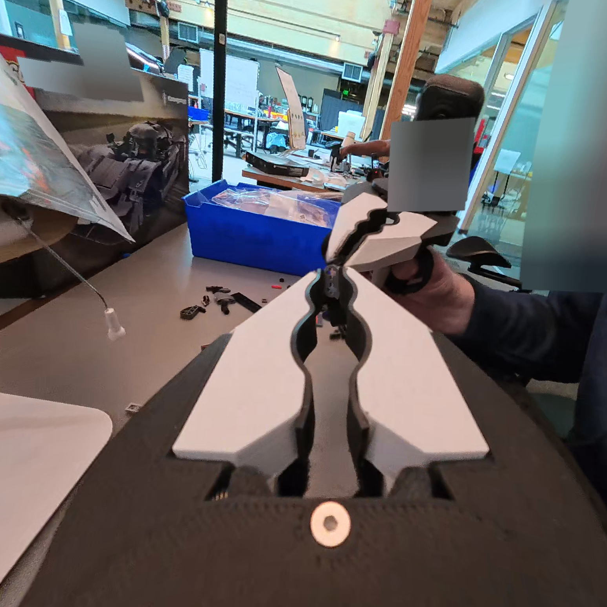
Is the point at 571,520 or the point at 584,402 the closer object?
the point at 571,520

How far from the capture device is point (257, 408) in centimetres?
7.3

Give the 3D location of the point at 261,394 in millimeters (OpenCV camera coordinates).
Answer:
(-9, 22, 77)

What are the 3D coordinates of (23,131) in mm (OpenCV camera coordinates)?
(-169, -105, 211)

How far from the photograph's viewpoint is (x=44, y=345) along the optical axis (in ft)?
1.147

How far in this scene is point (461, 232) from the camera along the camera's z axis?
3.989 m

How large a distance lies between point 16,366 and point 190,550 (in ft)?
1.217

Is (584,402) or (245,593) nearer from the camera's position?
(245,593)

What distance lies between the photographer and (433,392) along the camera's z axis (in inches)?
2.87

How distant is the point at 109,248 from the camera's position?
0.509m

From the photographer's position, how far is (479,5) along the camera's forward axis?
4.679 metres

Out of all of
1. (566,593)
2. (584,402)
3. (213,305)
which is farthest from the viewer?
(213,305)

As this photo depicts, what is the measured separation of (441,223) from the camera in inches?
8.95

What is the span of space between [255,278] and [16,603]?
0.425m

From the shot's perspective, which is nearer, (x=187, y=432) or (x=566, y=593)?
(x=566, y=593)

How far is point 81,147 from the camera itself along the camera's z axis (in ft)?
1.376

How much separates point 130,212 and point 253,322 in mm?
528

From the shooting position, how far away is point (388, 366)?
81 mm

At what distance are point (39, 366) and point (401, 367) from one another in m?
0.369

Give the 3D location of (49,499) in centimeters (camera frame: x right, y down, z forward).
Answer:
(-16.5, 12.9, 22.5)

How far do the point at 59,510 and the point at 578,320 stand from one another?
0.523 metres

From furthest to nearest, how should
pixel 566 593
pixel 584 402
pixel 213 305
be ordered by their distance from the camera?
pixel 213 305
pixel 584 402
pixel 566 593
